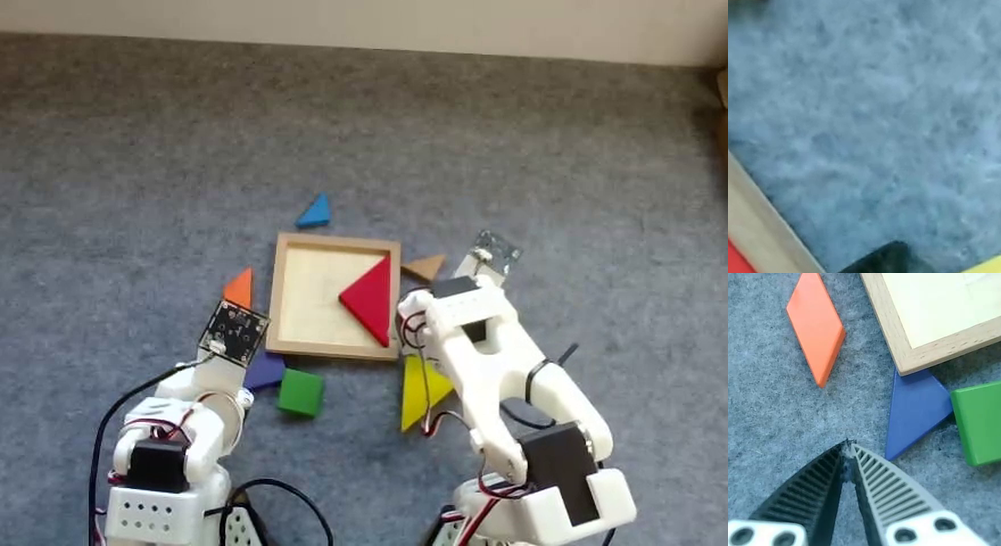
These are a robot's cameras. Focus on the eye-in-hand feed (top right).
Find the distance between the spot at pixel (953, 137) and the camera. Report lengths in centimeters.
10.2 centimeters
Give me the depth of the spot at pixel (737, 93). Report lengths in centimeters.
11.2 centimeters
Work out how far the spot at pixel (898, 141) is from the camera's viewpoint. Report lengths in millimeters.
106 millimeters
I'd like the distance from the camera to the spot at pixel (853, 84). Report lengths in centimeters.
10.5 centimeters
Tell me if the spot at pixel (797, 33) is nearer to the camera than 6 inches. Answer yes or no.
yes
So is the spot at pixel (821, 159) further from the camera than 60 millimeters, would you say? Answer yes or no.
yes
